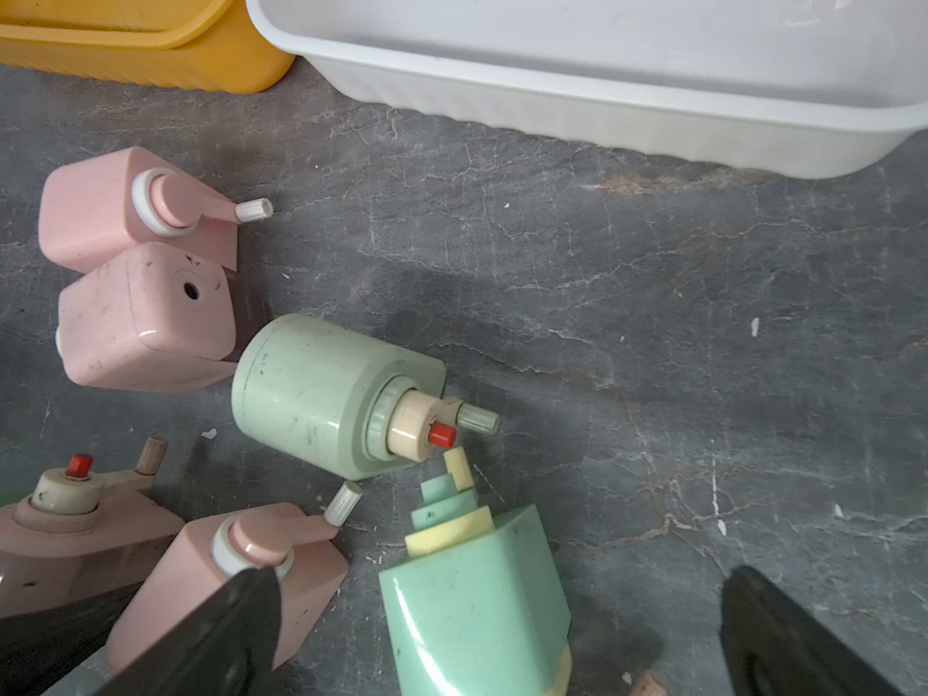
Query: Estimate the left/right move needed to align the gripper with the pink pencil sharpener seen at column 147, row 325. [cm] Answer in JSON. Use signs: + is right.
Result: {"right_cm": -16.8}
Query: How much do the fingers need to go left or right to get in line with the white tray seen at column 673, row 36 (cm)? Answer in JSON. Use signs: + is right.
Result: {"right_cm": 9.6}
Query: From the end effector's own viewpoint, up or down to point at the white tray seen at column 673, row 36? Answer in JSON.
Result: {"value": "up"}
